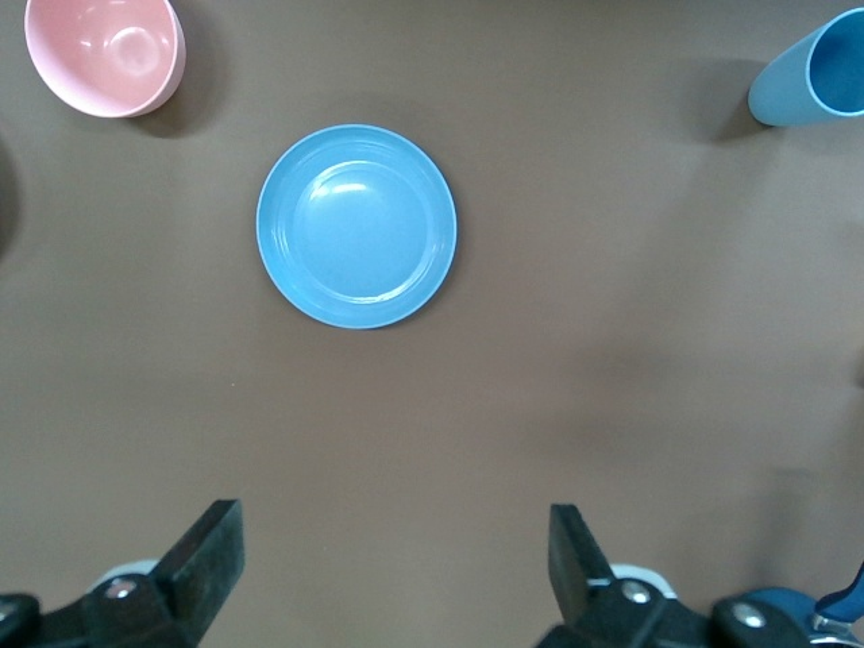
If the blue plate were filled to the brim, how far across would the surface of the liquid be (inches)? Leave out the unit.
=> 7.4
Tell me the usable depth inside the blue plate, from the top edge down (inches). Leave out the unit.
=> 0.6
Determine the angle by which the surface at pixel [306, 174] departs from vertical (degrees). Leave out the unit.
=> 75
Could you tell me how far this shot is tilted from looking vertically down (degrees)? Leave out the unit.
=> 11
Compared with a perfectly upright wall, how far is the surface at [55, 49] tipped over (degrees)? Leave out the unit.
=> 26
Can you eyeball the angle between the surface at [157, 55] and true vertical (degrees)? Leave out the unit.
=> 76
